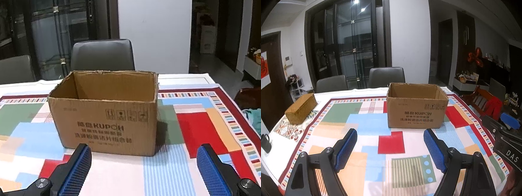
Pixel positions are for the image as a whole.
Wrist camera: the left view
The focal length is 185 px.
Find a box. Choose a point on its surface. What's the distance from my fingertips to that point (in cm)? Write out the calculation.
Where the fingertips would meet: at (145, 146), depth: about 12.9 cm
Box: at (106, 120), depth: about 35.6 cm
Ahead = object depth - fingertip depth = 35.6 - 12.9 = 22.7 cm
Right of the fingertips: about -7.6 cm
Down from the fingertips: about 1.2 cm
Total distance = sqrt(ahead^2 + right^2 + down^2) = sqrt(22.7^2 + (-7.6)^2 + 1.2^2) = 24.0 cm
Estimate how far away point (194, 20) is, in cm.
337.7
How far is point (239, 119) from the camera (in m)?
0.51
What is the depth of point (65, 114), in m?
0.36
